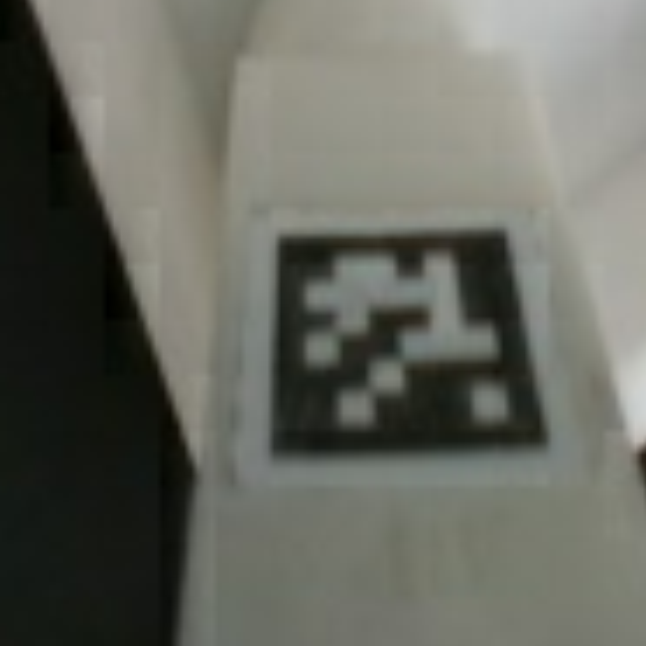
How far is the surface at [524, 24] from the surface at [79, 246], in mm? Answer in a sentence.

The real-world distance between the surface at [524, 24] and the surface at [79, 246] is approximately 62 mm.

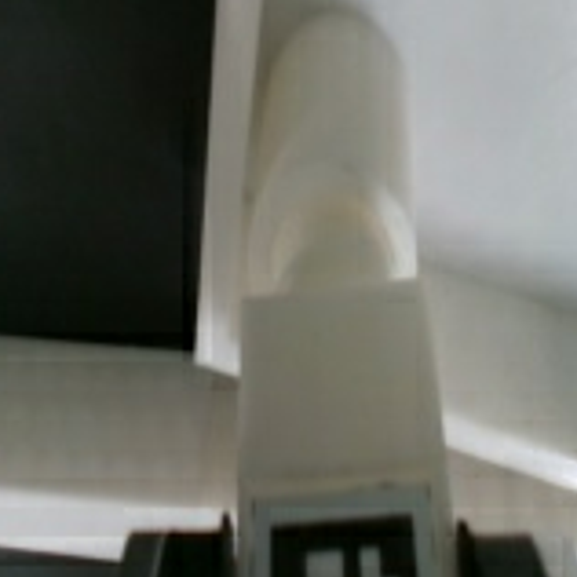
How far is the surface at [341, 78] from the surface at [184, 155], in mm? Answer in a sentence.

The real-world distance between the surface at [341, 78] and the surface at [184, 155] is approximately 50 mm.

